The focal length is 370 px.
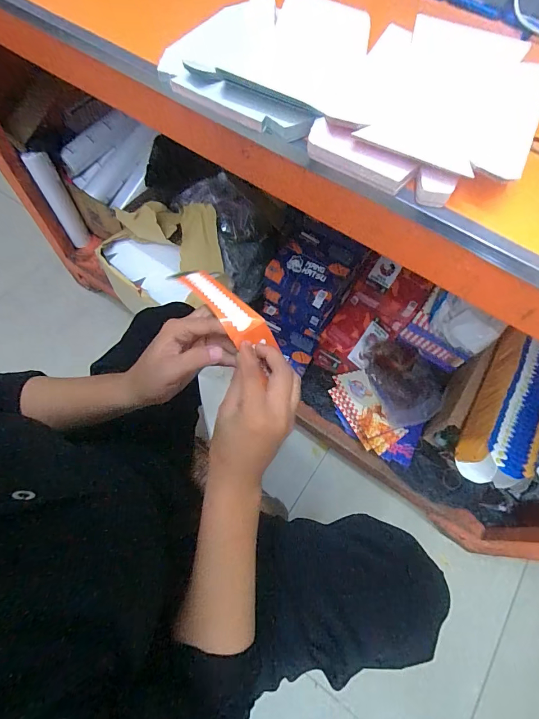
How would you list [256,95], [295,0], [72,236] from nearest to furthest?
[256,95] < [295,0] < [72,236]

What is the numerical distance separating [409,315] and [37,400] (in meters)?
0.90

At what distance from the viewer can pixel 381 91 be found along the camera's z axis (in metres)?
0.43

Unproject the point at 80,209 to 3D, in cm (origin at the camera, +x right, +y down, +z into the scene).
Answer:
(-55.5, -44.2, 107.6)

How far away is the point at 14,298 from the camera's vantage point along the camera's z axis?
137.7cm

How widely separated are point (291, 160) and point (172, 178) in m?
0.76

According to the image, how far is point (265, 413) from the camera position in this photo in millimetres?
295

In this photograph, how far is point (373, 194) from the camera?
1.122 ft

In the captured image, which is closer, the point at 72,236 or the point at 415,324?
the point at 415,324

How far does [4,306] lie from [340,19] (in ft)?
4.78

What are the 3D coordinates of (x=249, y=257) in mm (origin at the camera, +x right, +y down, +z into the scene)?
(-55, -276, 990)

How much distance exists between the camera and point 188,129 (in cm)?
43.0

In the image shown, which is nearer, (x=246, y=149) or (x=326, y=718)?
(x=246, y=149)

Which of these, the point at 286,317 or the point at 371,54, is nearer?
the point at 371,54

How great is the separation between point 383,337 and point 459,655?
894 millimetres

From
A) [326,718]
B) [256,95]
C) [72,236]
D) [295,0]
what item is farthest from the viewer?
[72,236]

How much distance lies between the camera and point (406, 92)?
16.55 inches

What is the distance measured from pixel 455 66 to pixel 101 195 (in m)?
0.98

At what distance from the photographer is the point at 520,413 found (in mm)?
735

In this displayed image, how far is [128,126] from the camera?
1004 mm

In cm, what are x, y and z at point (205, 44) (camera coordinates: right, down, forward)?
(-8.8, -43.8, 50.8)

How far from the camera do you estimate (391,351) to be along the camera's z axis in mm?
1023

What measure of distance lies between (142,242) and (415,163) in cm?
83.2
